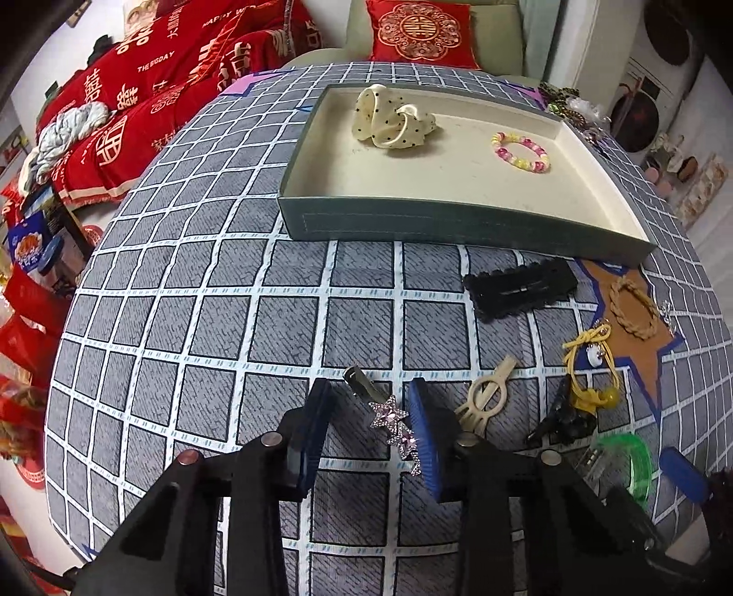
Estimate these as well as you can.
Q1. Do you think the point at (203, 315) or the point at (164, 194) is closer to the camera? Tell me briefly.
A1. the point at (203, 315)

Q2. Depth of the point at (608, 359) from the viewer, in centimeters? Tell me briefly.
A2. Around 13.0 centimetres.

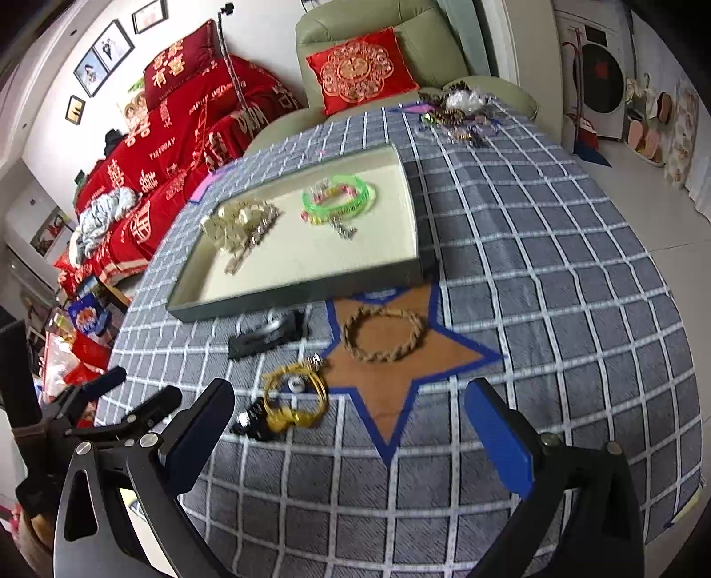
Q3. Do you think the point at (442, 280) or the point at (392, 496) is closer to the camera? Tell me briefly.
A3. the point at (392, 496)

Q4. Depth of the point at (269, 249) from the viewer, in centimeters? Tell me briefly.
A4. Around 31.3 centimetres.

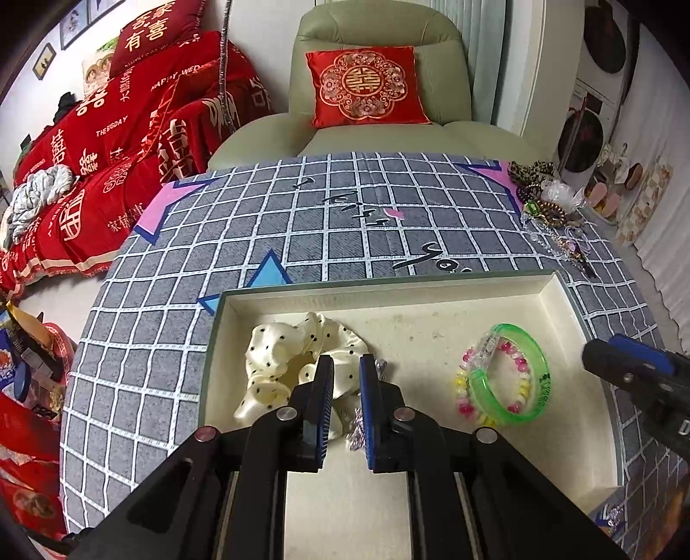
Q5. Do you think the point at (436, 317) or the point at (380, 79) is closer to the camera? Tell me briefly.
A5. the point at (436, 317)

Q6. Depth of the point at (475, 163) from the viewer, in centimeters? Tell me briefly.
A6. Around 38.2 centimetres.

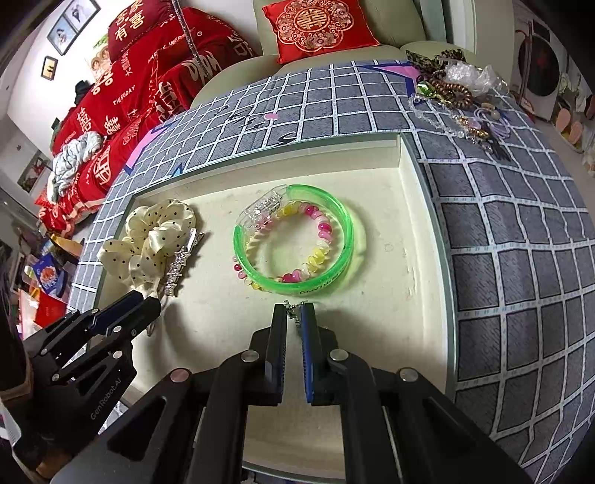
Q7. Do you think the point at (288, 331) or the point at (431, 130) is closer to the camera? Tell me briefly.
A7. the point at (288, 331)

Q8. Depth of the point at (156, 117) from the viewer, in centimeters? Tell me briefly.
A8. Around 79.4 centimetres.

